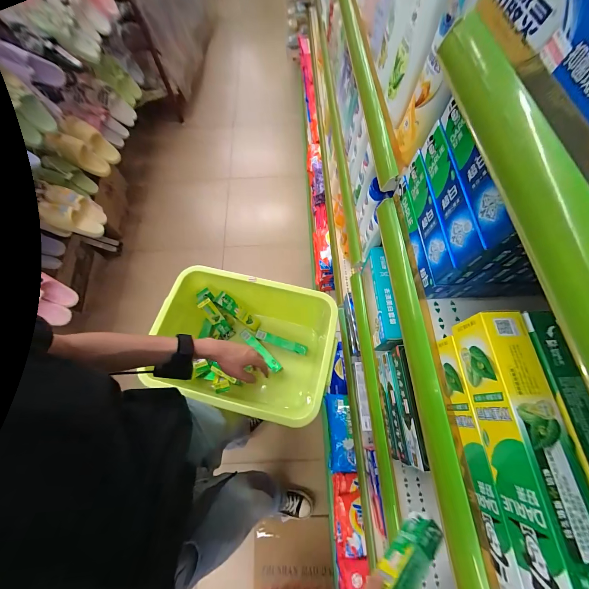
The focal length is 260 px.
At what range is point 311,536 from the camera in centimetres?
114.3

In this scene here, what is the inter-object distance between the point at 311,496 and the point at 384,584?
944mm

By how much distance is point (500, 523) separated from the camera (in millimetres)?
251

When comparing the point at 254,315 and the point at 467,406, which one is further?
the point at 254,315

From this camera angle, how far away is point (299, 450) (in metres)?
1.265

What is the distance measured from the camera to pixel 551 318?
0.267m

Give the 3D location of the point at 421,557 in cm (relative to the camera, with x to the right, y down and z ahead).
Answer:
(18.8, 39.0, 39.2)

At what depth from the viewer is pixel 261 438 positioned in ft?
4.293

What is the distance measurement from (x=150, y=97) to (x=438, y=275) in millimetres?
2596

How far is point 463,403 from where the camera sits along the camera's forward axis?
11.71 inches

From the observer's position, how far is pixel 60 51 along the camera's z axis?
1.216 m

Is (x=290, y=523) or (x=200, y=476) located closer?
(x=200, y=476)

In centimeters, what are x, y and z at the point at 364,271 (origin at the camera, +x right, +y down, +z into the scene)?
(19.1, -6.3, 72.0)

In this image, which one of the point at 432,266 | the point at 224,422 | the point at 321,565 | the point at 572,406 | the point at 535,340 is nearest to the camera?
the point at 572,406

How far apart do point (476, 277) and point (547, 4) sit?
0.239 metres

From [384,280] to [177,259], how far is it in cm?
154.3

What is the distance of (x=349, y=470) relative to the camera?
3.326ft

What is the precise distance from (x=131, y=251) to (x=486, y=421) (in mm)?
1937

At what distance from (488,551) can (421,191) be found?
1.407 feet

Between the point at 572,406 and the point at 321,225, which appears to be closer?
the point at 572,406

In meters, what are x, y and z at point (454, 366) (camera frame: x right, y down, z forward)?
(0.190, 0.086, 0.315)

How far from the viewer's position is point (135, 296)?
1.685 m

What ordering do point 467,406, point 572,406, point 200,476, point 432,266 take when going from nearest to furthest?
point 572,406
point 467,406
point 432,266
point 200,476
